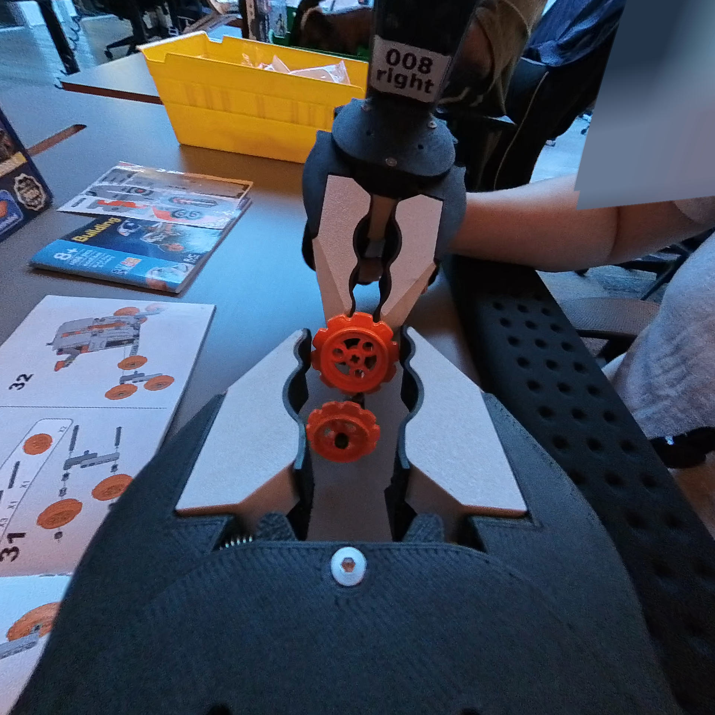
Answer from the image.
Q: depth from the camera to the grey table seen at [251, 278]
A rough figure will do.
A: 28 cm
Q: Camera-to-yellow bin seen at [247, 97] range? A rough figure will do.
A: 40 cm
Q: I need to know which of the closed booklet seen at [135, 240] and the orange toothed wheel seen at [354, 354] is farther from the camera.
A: the closed booklet
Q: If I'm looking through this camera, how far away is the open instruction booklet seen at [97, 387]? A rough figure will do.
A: 19 cm
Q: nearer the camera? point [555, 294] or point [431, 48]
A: point [431, 48]
